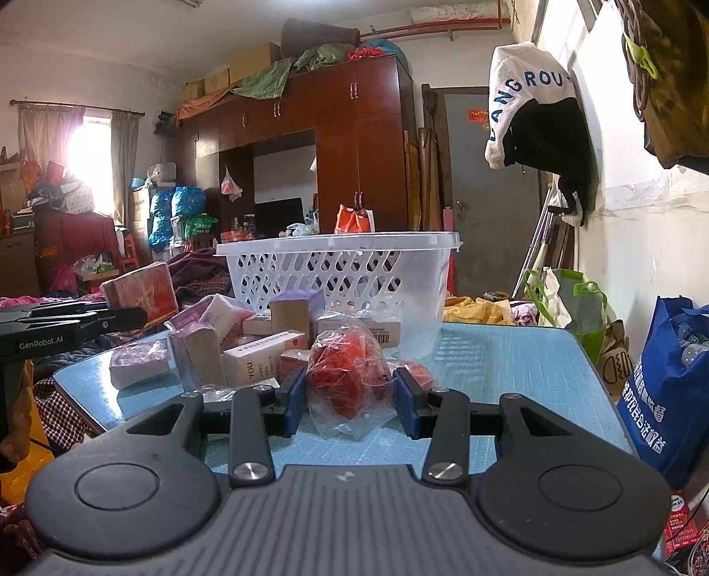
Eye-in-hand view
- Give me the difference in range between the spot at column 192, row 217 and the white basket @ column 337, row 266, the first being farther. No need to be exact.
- approximately 2.7 m
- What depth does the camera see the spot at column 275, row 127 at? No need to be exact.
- approximately 2.8 m
